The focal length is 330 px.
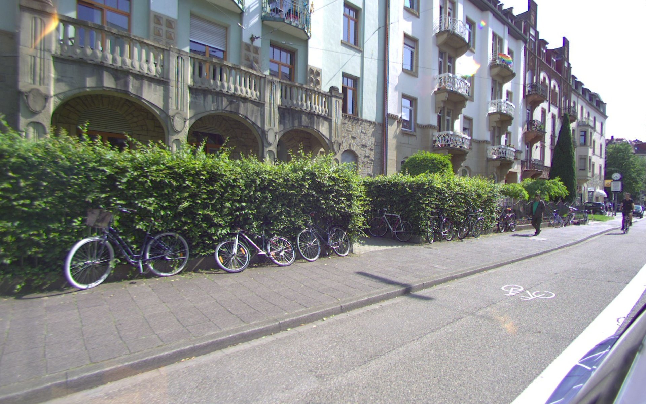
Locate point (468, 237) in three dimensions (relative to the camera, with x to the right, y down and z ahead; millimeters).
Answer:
(5341, 1332, 11895)

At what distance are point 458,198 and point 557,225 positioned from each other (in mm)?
10709

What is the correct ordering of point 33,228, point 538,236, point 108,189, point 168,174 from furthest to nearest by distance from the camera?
1. point 538,236
2. point 168,174
3. point 108,189
4. point 33,228

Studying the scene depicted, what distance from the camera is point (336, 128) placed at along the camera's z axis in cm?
1339

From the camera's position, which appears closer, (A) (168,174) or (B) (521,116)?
(A) (168,174)

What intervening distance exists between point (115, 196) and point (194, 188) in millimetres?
1215

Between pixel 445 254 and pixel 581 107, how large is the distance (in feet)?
159

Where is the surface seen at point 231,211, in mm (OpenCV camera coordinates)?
(-1680, 256, 6475)

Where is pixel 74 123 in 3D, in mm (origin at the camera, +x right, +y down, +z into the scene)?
(-6748, -1985, 9225)

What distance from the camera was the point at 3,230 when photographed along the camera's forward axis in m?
4.44

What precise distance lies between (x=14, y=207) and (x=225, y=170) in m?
2.99

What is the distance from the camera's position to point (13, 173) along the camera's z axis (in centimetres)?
431

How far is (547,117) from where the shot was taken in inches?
1402

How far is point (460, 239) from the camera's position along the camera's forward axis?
37.0 ft

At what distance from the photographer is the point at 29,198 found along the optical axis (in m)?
4.54

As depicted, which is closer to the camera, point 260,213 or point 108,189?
point 108,189

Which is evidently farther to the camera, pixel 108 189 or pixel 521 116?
pixel 521 116

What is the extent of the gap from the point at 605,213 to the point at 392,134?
94.2ft

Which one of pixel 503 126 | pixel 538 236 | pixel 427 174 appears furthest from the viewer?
pixel 503 126

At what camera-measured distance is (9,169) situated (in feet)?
14.4

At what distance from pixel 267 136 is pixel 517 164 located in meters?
27.1

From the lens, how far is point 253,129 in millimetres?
11293

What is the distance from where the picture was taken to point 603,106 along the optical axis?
51.8m
